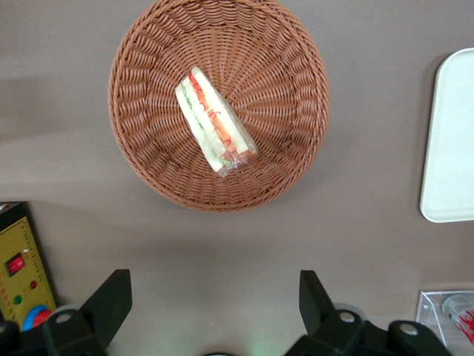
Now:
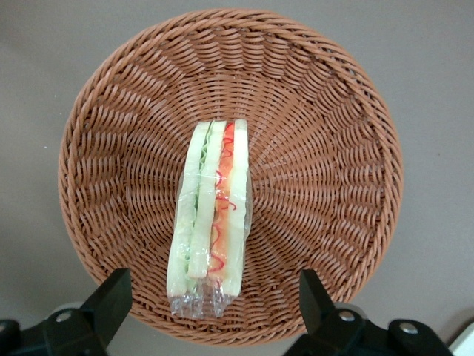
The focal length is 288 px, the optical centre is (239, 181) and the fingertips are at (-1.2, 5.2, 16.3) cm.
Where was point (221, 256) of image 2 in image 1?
[227, 137]
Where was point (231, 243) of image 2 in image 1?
[227, 127]
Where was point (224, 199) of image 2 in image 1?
[212, 113]
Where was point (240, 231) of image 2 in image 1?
[228, 120]
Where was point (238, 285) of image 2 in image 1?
[244, 145]
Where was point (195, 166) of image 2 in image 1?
[188, 109]
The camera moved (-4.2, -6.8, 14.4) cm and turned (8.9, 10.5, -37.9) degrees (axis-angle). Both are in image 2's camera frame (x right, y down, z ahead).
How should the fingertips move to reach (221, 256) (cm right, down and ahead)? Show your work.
Match in image 1: (227, 137)
Lens distortion: small
With the camera's turn undone = (227, 137) rotated by (-8.9, -10.5, 37.9) degrees = (193, 164)
Disparity in y = 164 - 256 = -92 px
Pixels from centre = 164 - 181 = -17 px
Depth = (focal length * move down - pixels from centre * move ahead) / disparity = (288 * (-6.8) - (-17) * 14.4) / (-92) = (-1958.4 - (-244.8)) / (-92) = -1713.6 / (-92) = 18.6 cm
Right of the camera = (x - centre x) * depth / focal length = (221 - 239) * 18.6 / 288 = -1.2 cm
Down from the camera = (y - centre y) * depth / focal length = (256 - 181) * 18.6 / 288 = 4.8 cm
Offset = (right, down, depth) - fingertips = (-1.2, 4.8, 18.6) - (-1.2, 5.2, 16.3) = (0.0, -0.4, 2.3) cm
Between the fingers? no
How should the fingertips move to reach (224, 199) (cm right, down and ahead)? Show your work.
Match in image 1: (212, 113)
Lens distortion: small
With the camera's turn undone = (212, 113) rotated by (-8.9, -10.5, 37.9) degrees = (196, 136)
Disparity in y = 136 - 199 = -63 px
Pixels from centre = 136 - 181 = -45 px
Depth = (focal length * move down - pixels from centre * move ahead) / disparity = (288 * (-6.8) - (-45) * 14.4) / (-63) = (-1958.4 - (-648)) / (-63) = -1310.4 / (-63) = 20.8 cm
Right of the camera = (x - centre x) * depth / focal length = (224 - 239) * 20.8 / 288 = -1.1 cm
Down from the camera = (y - centre y) * depth / focal length = (199 - 181) * 20.8 / 288 = 1.3 cm
Offset = (right, down, depth) - fingertips = (-1.1, 1.3, 20.8) - (-1.2, 5.2, 16.3) = (0.1, -3.9, 4.5) cm
Between the fingers? no
